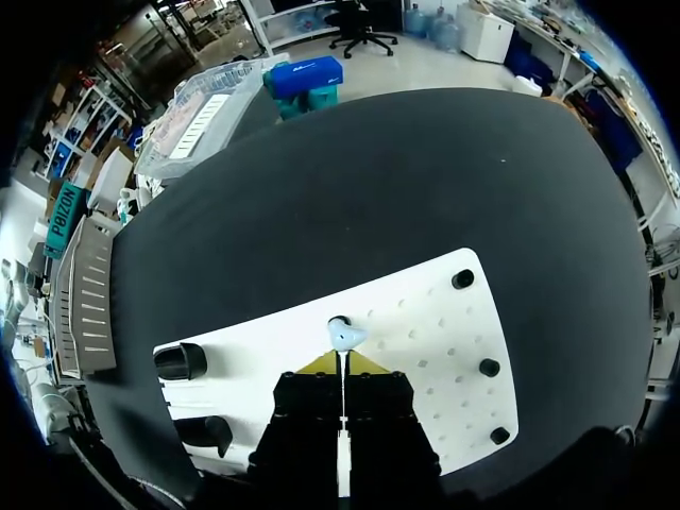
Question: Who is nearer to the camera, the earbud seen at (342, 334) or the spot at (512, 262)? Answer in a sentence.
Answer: Looking at the earbud seen at (342, 334) and the spot at (512, 262), what sits nearer the lens is the earbud seen at (342, 334).

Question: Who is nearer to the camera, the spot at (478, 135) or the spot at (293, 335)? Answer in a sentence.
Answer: Looking at the spot at (478, 135) and the spot at (293, 335), what sits nearer the lens is the spot at (293, 335).

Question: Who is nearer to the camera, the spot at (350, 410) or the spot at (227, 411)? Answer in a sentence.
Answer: Looking at the spot at (350, 410) and the spot at (227, 411), what sits nearer the lens is the spot at (350, 410).

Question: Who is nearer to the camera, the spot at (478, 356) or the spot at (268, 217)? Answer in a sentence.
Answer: Looking at the spot at (478, 356) and the spot at (268, 217), what sits nearer the lens is the spot at (478, 356).

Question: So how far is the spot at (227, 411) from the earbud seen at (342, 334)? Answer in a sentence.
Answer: The spot at (227, 411) and the earbud seen at (342, 334) are 128 mm apart.

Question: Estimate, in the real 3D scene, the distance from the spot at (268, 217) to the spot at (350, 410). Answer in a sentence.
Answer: The spot at (268, 217) and the spot at (350, 410) are 150 mm apart.

